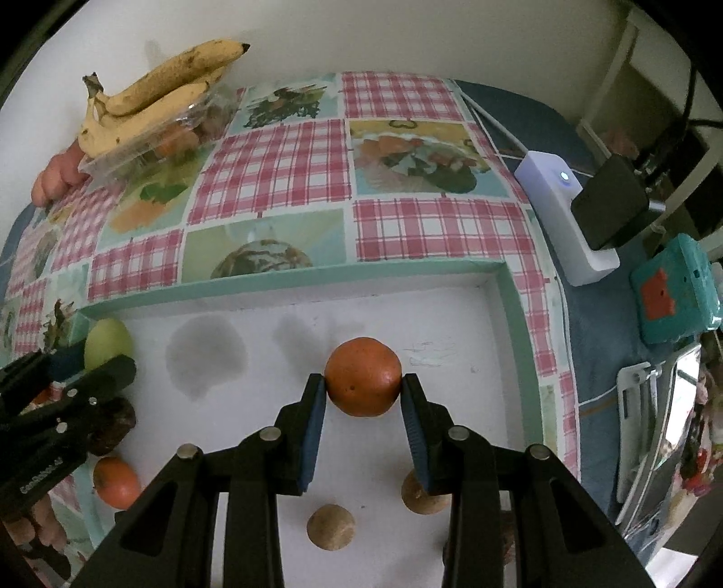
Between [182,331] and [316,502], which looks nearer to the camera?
[316,502]

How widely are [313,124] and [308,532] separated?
307 millimetres

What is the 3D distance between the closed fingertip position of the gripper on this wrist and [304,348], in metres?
0.04

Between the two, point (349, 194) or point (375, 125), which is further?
point (375, 125)

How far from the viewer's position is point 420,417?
8.3 centimetres

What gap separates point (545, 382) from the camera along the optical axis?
0.14m

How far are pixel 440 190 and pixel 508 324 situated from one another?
102 mm

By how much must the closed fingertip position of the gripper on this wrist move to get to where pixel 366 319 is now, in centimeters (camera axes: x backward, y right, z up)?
(-2.3, 0.2, 3.2)

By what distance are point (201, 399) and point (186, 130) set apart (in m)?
0.22

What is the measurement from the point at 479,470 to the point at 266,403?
0.11 m

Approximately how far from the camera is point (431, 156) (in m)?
0.19

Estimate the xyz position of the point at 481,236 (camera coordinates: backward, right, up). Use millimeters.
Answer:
(-164, 79, 48)

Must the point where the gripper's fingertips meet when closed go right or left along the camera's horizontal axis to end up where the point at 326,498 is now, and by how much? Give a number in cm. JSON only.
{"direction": "left", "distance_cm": 1.9}

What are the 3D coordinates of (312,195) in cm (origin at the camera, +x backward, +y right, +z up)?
(-17.4, -3.2, 7.8)

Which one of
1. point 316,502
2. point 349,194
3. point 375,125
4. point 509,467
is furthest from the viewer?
point 375,125

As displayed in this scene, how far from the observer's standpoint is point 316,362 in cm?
14.5

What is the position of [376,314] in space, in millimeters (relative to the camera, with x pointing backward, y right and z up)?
(-153, 9, -2)

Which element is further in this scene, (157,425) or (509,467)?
(157,425)

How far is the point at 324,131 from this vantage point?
211 millimetres

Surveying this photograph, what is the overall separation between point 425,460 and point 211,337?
0.448 feet

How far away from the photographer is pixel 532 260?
16.0 cm

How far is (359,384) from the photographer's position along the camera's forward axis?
0.11m

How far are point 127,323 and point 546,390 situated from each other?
29.0 cm

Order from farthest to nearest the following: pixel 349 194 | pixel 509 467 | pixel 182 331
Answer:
pixel 349 194 → pixel 182 331 → pixel 509 467

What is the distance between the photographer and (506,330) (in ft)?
0.45

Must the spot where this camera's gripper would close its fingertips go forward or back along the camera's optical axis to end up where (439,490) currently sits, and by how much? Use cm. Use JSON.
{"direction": "back", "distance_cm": 6.8}

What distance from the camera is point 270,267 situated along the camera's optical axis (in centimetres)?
16.1
